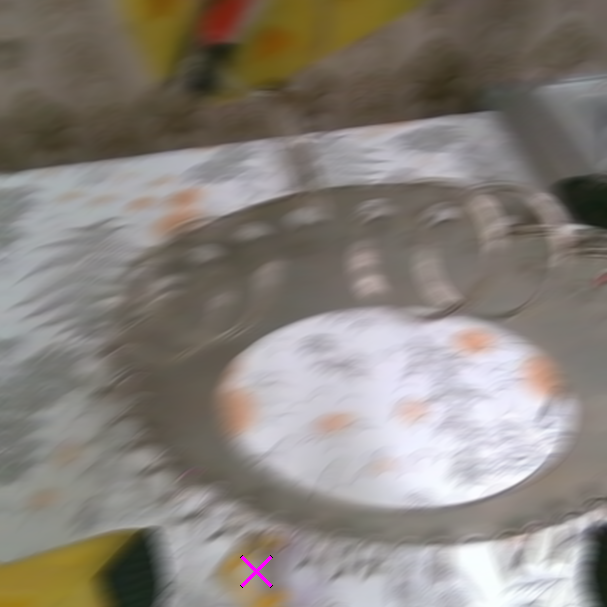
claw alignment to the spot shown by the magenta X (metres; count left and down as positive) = (0.053, 0.143)
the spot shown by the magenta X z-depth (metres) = 0.270
